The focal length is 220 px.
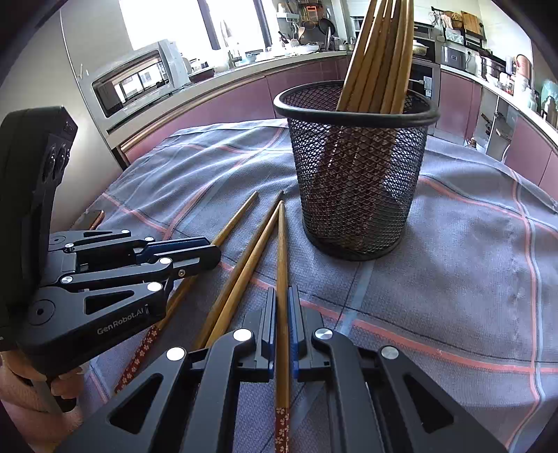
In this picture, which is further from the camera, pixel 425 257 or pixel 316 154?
pixel 425 257

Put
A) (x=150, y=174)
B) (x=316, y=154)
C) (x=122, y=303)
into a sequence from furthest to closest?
(x=150, y=174), (x=316, y=154), (x=122, y=303)

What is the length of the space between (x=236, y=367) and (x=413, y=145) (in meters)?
0.119

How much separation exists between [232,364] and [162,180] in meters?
0.285

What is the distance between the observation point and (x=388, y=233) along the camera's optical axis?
12.6 centimetres

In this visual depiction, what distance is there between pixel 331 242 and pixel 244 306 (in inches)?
2.79

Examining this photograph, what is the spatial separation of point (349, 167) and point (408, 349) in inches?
4.08

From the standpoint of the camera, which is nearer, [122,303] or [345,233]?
[122,303]

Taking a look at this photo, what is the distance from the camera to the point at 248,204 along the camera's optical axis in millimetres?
192

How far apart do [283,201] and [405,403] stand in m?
0.172

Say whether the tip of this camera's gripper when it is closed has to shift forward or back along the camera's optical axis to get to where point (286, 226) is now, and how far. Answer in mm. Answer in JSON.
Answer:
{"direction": "forward", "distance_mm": 40}

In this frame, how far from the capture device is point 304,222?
0.163 meters

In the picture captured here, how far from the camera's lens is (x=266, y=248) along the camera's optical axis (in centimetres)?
15.9

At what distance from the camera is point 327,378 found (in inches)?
2.53

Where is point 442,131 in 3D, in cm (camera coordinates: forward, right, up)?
(148.2, 162.6, 111.2)

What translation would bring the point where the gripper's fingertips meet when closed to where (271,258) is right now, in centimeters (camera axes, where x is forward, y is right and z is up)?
(2.4, -0.8, 2.4)

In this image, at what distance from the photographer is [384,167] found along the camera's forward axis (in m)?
0.087

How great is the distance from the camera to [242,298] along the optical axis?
0.451 ft

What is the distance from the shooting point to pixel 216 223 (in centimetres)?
18.8

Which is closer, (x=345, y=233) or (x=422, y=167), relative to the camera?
(x=345, y=233)

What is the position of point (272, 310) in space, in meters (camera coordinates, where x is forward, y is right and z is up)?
(0.098, -0.004, -0.033)

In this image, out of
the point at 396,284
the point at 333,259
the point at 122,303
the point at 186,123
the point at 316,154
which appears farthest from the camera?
the point at 186,123

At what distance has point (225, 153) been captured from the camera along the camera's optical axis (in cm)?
27.2

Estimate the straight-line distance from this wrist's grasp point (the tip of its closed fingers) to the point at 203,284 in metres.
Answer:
0.063

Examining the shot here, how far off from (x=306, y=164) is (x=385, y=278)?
0.086 m

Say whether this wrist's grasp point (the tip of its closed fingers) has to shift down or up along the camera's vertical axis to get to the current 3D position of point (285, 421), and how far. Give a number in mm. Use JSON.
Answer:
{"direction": "down", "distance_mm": 57}

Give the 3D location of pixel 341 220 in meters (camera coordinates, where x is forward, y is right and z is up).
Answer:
(0.121, 0.036, 0.012)
